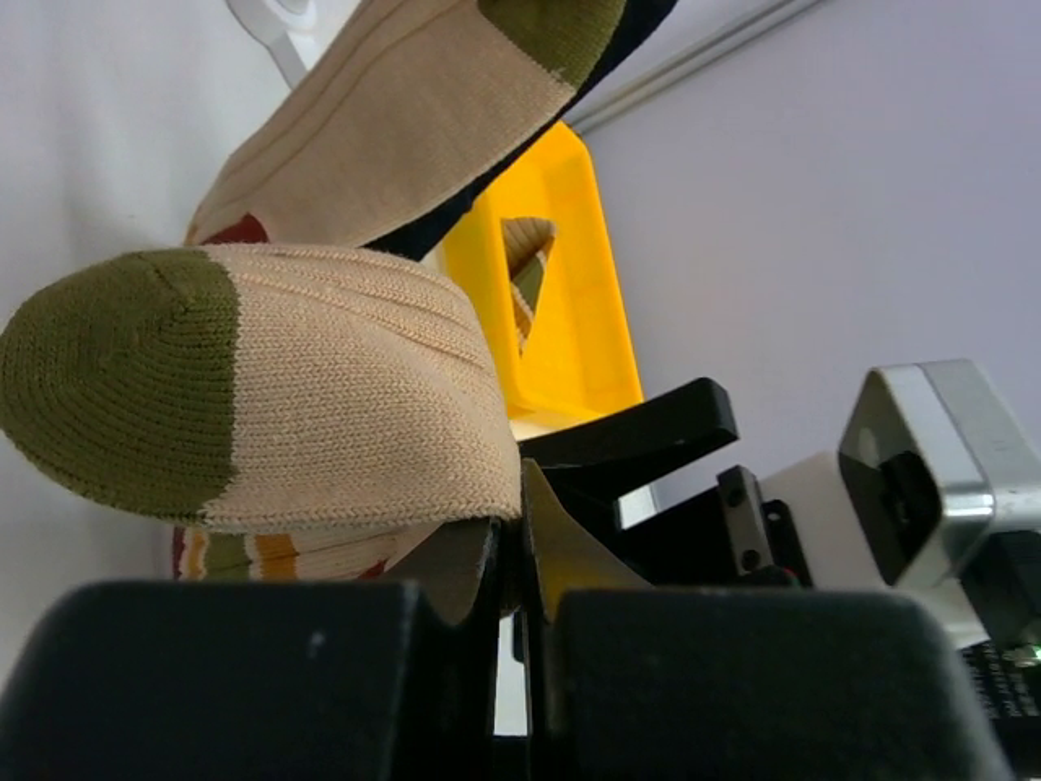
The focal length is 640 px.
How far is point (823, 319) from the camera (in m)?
0.79
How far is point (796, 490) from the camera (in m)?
0.18
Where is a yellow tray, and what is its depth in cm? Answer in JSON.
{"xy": [573, 375], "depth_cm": 69.8}
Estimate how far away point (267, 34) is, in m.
0.43
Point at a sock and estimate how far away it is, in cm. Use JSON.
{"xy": [230, 386], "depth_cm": 10.1}
